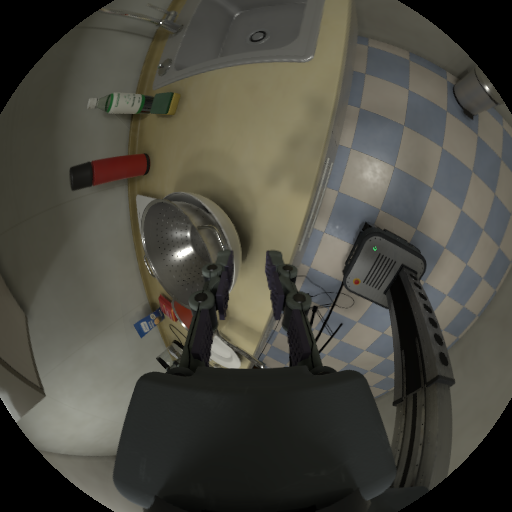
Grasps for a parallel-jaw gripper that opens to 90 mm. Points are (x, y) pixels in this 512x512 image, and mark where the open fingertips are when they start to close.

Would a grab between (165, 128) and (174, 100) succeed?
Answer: No

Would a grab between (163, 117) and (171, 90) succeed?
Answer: Yes

